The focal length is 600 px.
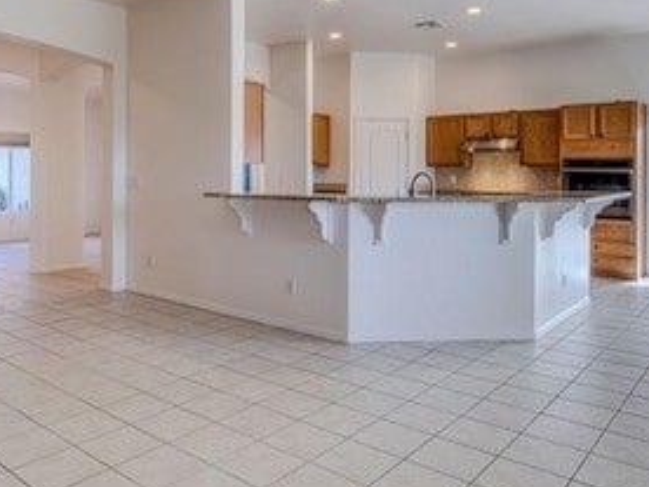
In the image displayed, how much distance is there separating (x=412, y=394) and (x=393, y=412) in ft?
1.05

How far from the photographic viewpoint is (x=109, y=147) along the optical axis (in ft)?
20.0

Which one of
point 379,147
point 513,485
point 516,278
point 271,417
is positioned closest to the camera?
point 513,485

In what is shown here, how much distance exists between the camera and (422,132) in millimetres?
8994

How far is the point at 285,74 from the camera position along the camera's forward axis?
794 cm

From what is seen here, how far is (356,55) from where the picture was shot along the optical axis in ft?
27.8

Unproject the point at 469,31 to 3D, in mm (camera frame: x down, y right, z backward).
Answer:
(-2655, 1764, -7431)

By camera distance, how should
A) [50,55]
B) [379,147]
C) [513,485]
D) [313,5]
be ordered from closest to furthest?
1. [513,485]
2. [313,5]
3. [50,55]
4. [379,147]

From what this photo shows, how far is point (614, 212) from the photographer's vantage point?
7866mm

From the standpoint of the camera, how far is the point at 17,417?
3.19 metres

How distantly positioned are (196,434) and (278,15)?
4802 millimetres

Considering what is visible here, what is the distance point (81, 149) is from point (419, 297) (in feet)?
17.1

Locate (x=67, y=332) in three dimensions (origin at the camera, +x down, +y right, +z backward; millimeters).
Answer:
(692, -2068, -4759)

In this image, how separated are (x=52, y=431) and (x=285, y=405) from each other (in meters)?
1.22

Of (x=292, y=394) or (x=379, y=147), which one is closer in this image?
(x=292, y=394)

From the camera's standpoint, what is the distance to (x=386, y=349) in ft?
15.2

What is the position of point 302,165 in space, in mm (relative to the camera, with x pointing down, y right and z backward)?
(-1041, -322, -7799)

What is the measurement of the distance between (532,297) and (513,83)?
4.64 meters

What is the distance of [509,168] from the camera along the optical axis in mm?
8754

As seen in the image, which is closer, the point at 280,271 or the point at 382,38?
the point at 280,271

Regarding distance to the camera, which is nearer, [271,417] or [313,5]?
[271,417]

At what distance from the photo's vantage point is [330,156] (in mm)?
8739

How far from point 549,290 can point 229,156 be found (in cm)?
294
